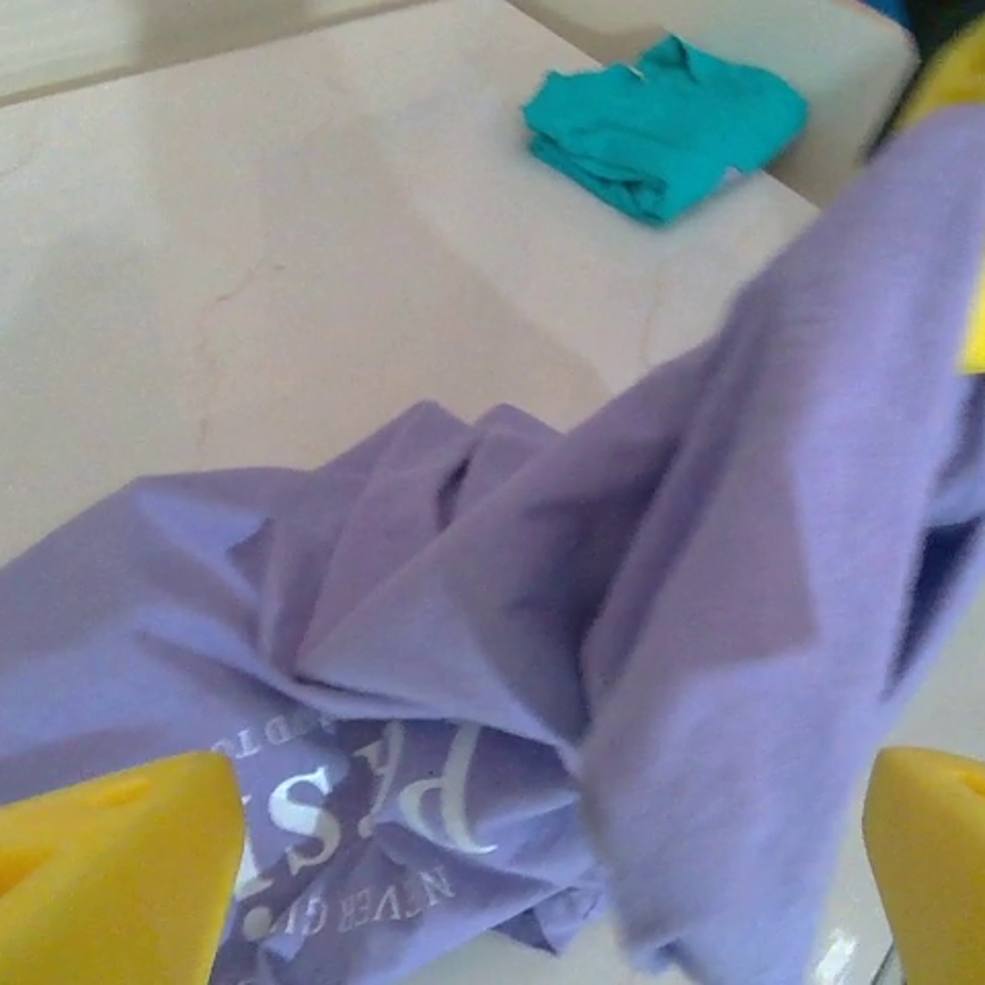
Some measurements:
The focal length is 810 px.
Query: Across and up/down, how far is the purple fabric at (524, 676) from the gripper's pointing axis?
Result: Left 0.6 cm, down 5.2 cm.
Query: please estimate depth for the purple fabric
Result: About 19.3 cm.
